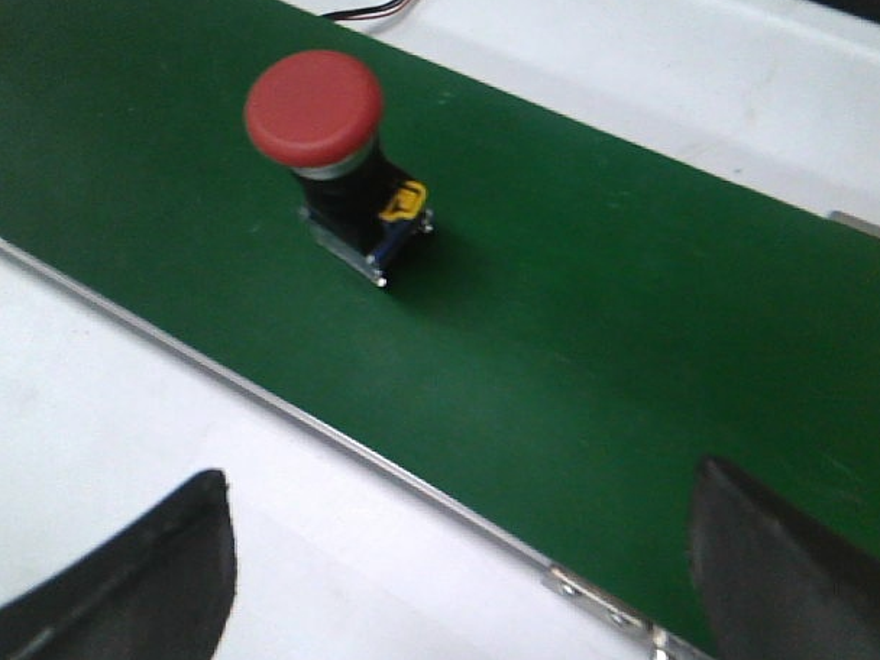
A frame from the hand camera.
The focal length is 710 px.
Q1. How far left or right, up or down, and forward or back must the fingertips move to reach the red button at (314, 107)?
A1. left 3.9 cm, then up 5.9 cm, then forward 8.6 cm

